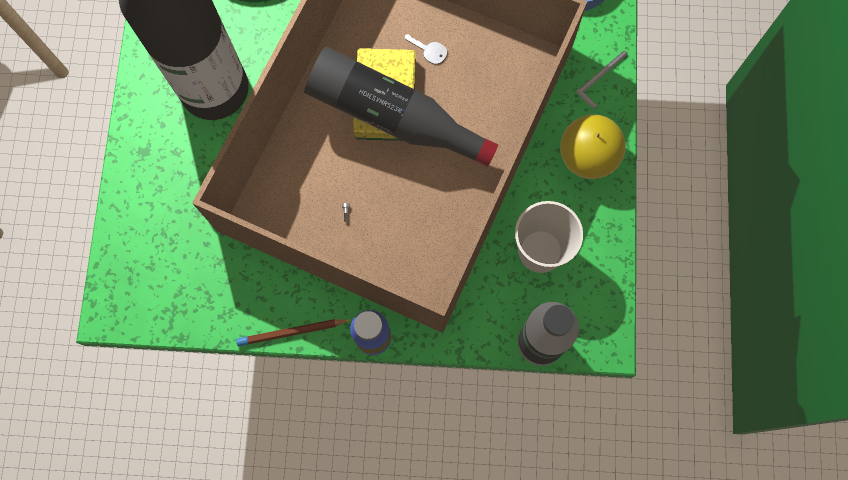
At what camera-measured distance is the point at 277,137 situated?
45.40 inches

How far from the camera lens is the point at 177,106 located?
1.17 meters

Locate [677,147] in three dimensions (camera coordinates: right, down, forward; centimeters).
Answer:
(54.2, -19.8, 199.3)

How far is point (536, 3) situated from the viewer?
1.11 m

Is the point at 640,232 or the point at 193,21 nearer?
the point at 193,21

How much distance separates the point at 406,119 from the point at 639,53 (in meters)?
1.13

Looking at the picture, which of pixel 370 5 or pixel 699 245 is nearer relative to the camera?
pixel 370 5

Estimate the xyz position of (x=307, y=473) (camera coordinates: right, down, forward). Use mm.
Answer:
(-229, 459, 1833)

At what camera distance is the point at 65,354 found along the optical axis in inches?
74.61

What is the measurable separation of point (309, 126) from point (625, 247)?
0.41 meters

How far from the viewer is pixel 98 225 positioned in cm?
113.0

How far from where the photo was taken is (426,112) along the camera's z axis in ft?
3.51

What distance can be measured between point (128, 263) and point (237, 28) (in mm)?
329

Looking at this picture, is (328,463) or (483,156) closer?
(483,156)

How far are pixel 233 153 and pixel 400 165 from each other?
20.7cm

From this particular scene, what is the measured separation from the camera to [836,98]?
4.714 ft

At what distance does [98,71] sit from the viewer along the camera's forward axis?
80.63 inches
